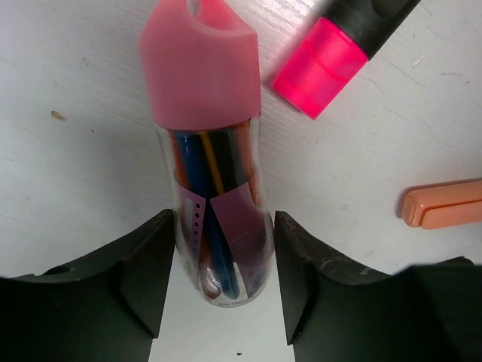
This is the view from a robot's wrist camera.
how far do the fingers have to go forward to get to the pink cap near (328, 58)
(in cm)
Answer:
3
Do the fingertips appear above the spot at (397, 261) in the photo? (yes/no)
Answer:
Yes
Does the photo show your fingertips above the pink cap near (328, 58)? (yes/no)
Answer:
No
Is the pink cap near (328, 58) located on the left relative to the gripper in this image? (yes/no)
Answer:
No
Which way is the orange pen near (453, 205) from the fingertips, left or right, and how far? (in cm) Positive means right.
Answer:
+13
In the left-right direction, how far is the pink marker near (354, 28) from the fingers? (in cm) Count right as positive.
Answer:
+5
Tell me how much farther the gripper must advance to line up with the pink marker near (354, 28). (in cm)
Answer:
3
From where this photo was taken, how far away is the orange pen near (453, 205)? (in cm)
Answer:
16
